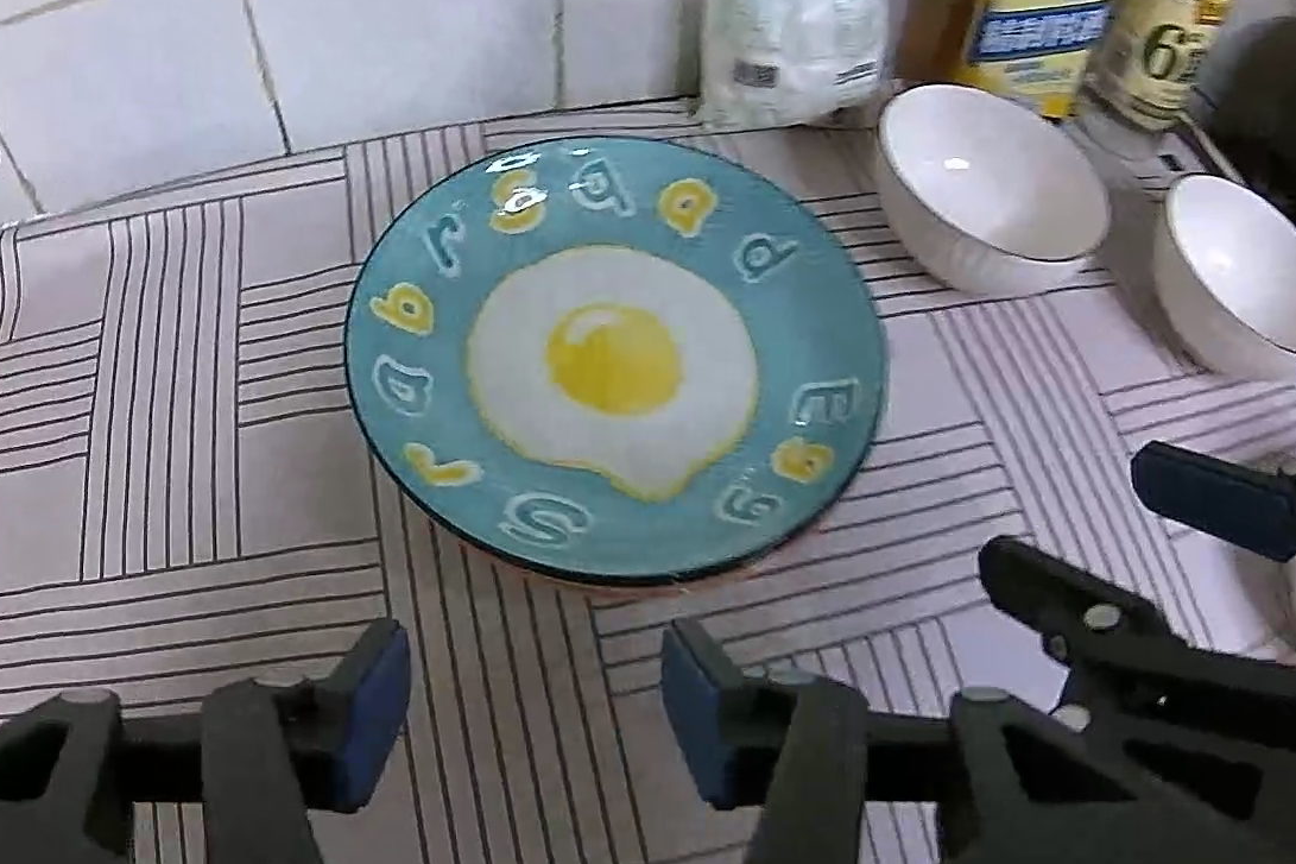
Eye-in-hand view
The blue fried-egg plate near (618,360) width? 19.8 centimetres.
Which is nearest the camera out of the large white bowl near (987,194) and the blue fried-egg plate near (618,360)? The blue fried-egg plate.
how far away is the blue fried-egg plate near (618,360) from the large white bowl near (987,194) 22.7 centimetres.
